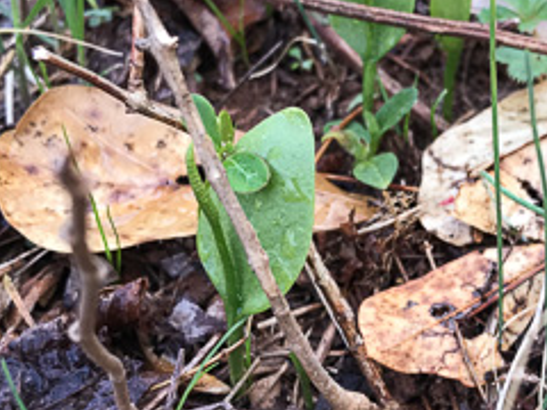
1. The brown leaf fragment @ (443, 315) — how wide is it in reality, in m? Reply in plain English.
0.030 meters or so.
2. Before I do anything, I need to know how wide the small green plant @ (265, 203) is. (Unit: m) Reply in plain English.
Just about 0.026 meters.
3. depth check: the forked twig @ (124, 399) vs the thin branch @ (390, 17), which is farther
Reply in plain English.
The thin branch, by depth.
